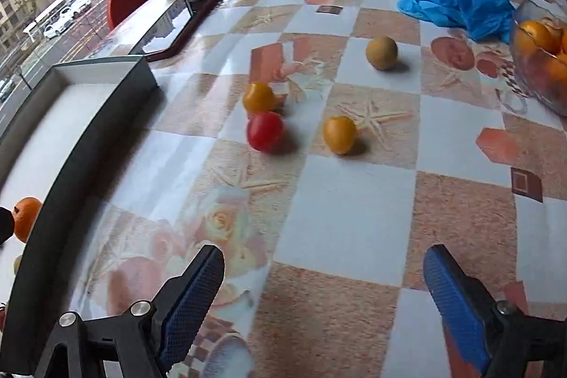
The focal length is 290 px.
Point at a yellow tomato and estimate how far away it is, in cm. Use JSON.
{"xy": [258, 98], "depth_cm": 17.6}
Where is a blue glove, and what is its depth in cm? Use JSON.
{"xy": [455, 2], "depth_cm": 22.1}
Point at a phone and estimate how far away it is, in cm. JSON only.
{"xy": [175, 27], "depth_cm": 27.4}
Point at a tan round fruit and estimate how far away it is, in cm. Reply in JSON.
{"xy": [382, 48], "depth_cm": 19.1}
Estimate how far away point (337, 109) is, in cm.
18.8
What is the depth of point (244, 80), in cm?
21.3
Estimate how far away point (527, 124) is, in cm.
17.2
